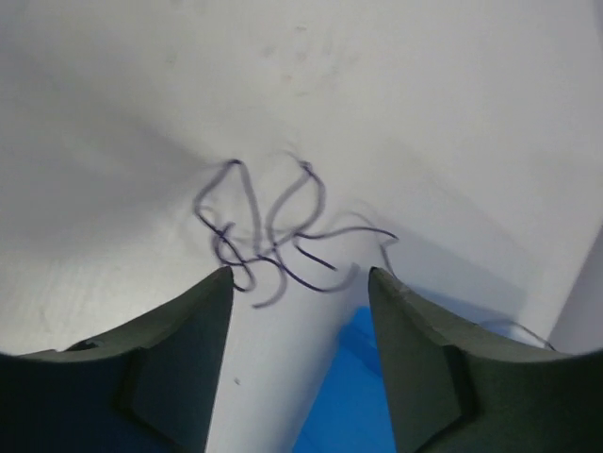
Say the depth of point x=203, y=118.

~0.166 meters

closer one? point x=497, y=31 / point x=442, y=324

Point x=442, y=324

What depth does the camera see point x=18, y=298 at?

~0.143 meters

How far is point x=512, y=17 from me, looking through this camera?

~0.297 meters

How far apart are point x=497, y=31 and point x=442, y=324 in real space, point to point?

~0.298 meters

